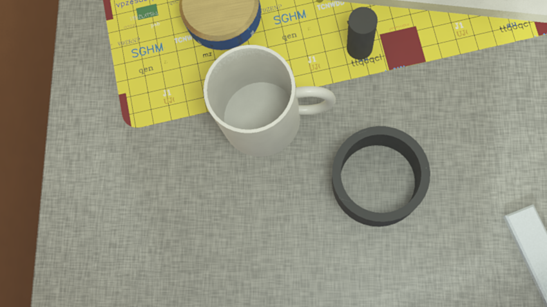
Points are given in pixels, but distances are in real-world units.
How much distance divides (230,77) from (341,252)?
20.8 cm

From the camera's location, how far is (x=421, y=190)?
60.7 cm

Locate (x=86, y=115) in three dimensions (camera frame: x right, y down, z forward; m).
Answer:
(-0.204, -0.041, 0.702)

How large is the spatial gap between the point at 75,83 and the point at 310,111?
0.264 meters

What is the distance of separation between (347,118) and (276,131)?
0.110 meters

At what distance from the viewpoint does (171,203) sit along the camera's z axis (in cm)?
67.3

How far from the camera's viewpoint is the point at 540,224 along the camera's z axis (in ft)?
2.053

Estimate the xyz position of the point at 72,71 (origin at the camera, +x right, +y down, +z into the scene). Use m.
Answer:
(-0.222, -0.091, 0.714)

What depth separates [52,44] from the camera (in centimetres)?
120.1

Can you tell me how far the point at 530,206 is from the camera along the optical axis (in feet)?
2.070

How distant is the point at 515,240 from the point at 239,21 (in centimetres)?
35.4

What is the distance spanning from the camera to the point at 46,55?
3.860ft

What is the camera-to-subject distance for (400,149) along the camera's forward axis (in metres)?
0.651

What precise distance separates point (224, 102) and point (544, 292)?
0.366 meters

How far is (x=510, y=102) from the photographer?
2.185 ft

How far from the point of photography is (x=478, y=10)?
676 millimetres

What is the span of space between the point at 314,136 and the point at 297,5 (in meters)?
0.149

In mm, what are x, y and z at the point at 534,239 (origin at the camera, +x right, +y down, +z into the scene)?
(253, 84, 623)
